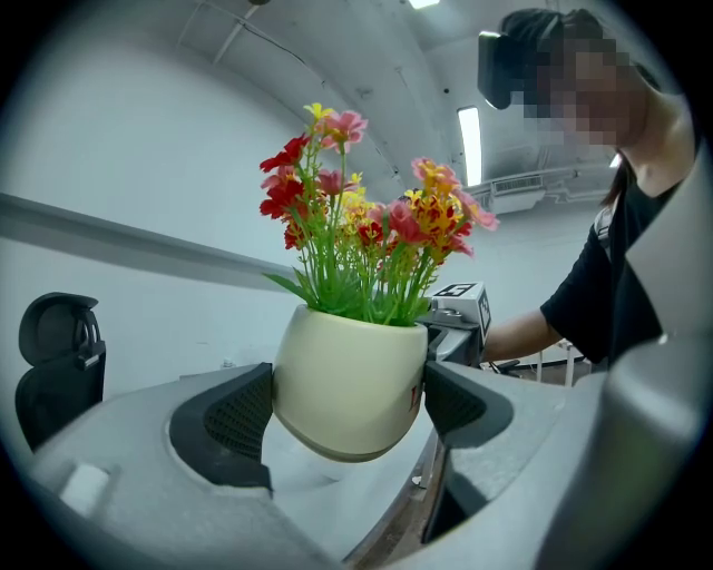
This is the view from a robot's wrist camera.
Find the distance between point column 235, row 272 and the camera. 36.3in
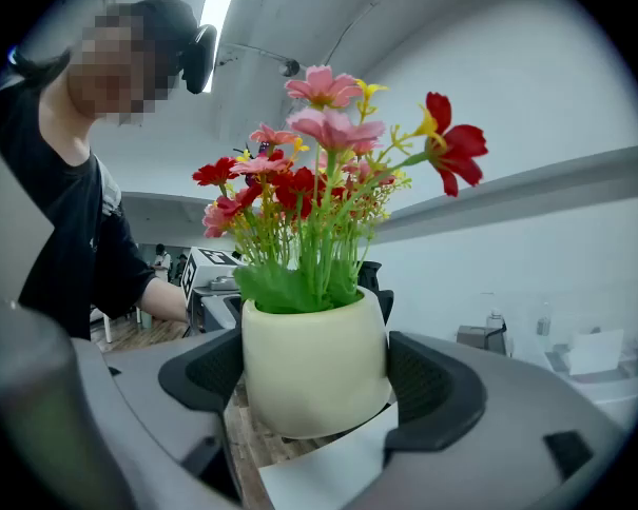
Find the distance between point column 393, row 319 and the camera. 39.9in
